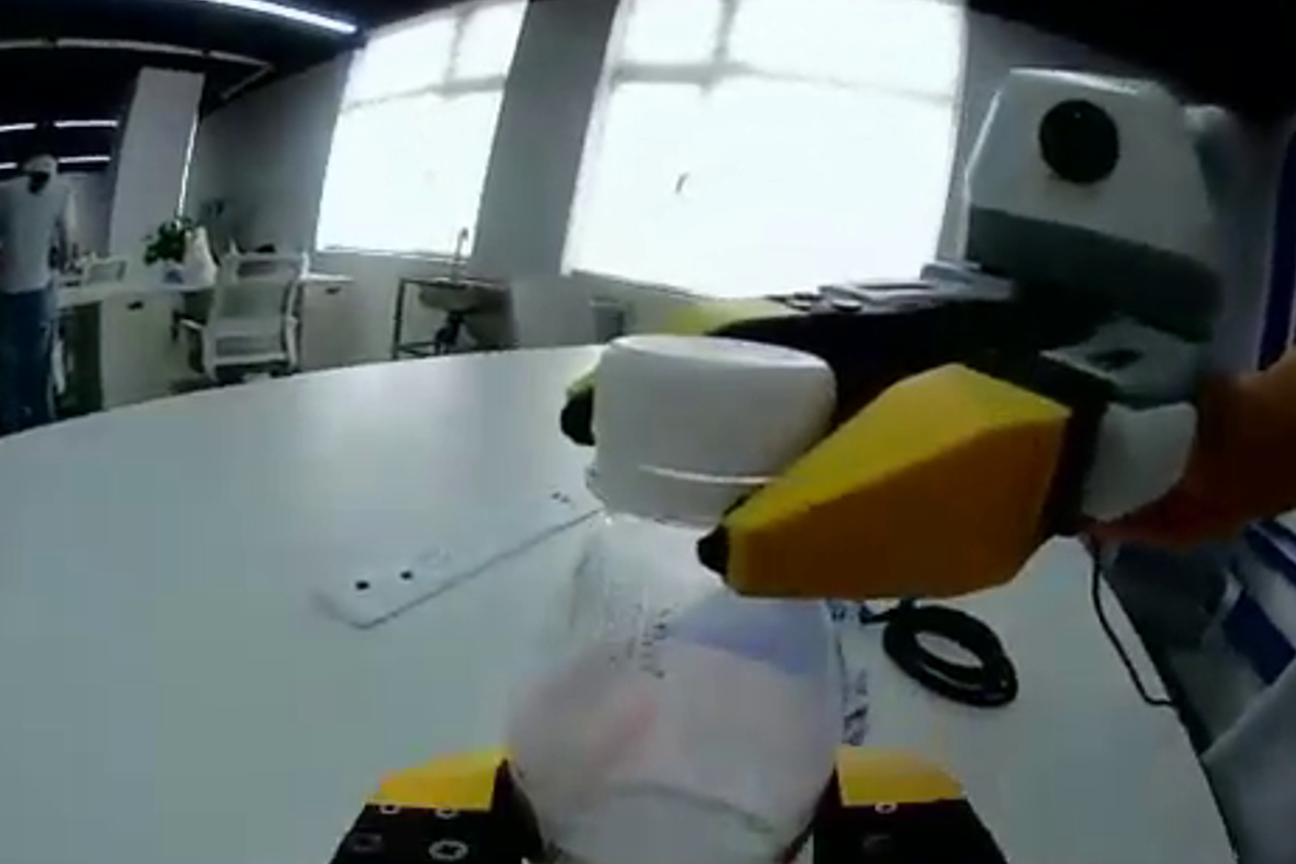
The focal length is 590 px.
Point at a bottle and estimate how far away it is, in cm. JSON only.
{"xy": [680, 716], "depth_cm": 7.7}
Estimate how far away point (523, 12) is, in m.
2.591
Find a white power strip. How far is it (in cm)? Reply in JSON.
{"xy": [380, 590], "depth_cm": 34.2}
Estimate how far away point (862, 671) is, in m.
0.358
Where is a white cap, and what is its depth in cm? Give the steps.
Position in the image: (702, 416)
Edge pixels: (596, 424), (820, 436)
Size in the image = √((820 − 596)² + (436 − 424)²) = 224 px
True size ≈ 2.8 cm
Depth = focal length × true size / size in the image = 590 × 2.8 / 224 = 7.4 cm
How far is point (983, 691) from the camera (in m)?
0.342
